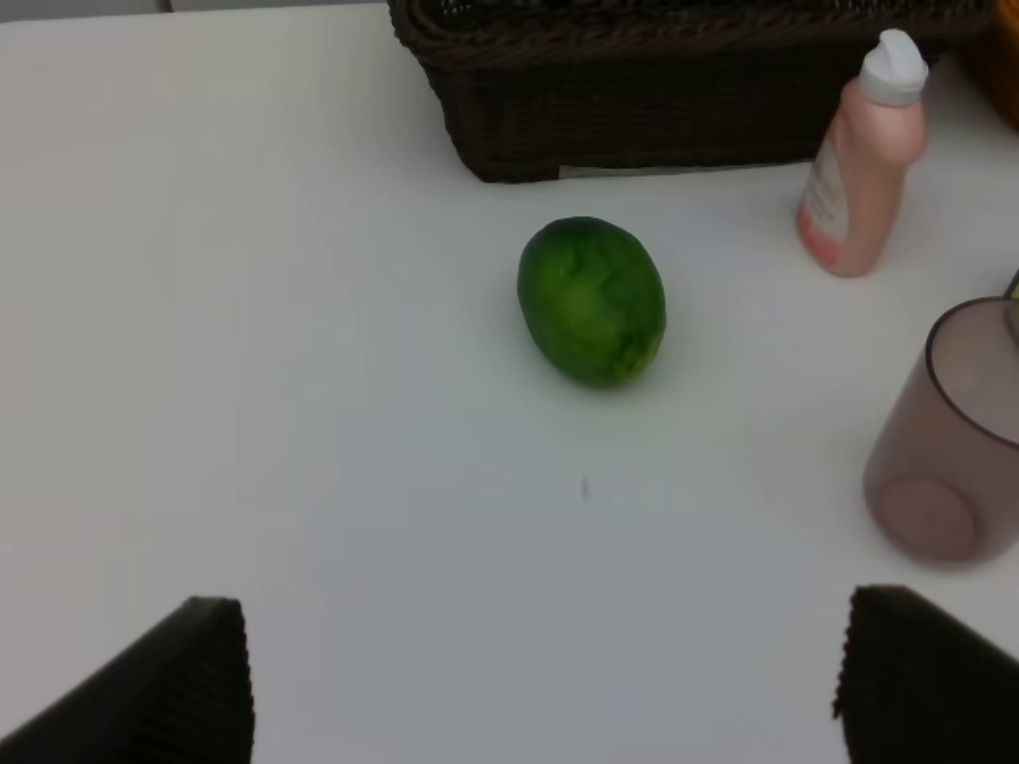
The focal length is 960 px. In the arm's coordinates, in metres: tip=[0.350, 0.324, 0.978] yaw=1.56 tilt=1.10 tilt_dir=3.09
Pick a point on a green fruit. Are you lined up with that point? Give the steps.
Green fruit: at (593, 300)
Where the gripper would land, going straight down: below the image
Offset right in the image ≈ 0.047 m
Offset up in the image ≈ 0.244 m
Image right, in the arm's axes = (cos(yaw), sin(yaw)) = (cos(1.56), sin(1.56)) = (0.011, 1.000)
Image up, in the arm's axes = (-sin(yaw), cos(yaw)) = (-1.000, 0.011)
Move = offset right * image right + offset up * image up = 0.047 * (0.011, 1.000) + 0.244 * (-1.000, 0.011) = (-0.243, 0.050) m
Target = tip + move = (0.350, 0.324) + (-0.243, 0.050) = (0.107, 0.374) m
Length of the move = sqrt((-0.243)^2 + 0.050^2) = 0.248 m
Lined up (within 0.02 m)? 0.248 >= 0.02, so no
